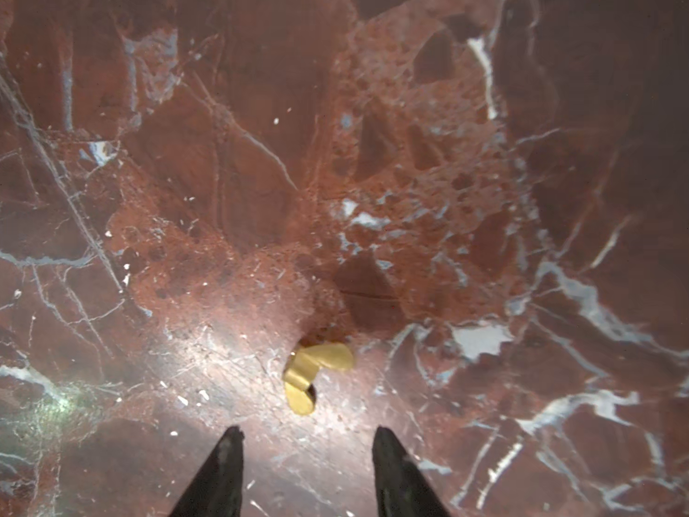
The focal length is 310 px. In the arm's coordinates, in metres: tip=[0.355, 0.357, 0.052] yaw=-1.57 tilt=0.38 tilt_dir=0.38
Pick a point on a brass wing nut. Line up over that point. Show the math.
Brass wing nut: pixel (301, 365)
Going straight down, the gripper lands at: (323, 376)
Offset right in the image ~ -0.007 m
Offset up in the image ~ 0.009 m
Image right, in the arm's axes = (cos(yaw), sin(yaw)) = (cos(-1.57), sin(-1.57)) = (0.001, -1.000)
Image up, in the arm's axes = (-sin(yaw), cos(yaw)) = (1.000, 0.001)
Move = offset right * image right + offset up * image up = -0.007 * (0.001, -1.000) + 0.009 * (1.000, 0.001) = (0.009, 0.007) m
New position = tip + move = (0.355, 0.357) + (0.009, 0.007) = (0.364, 0.364) m
Length of the move = sqrt(0.009**2 + 0.007**2) = 0.011 m
Already lined up (within 0.02 m)? 0.011 < 0.02, so yes
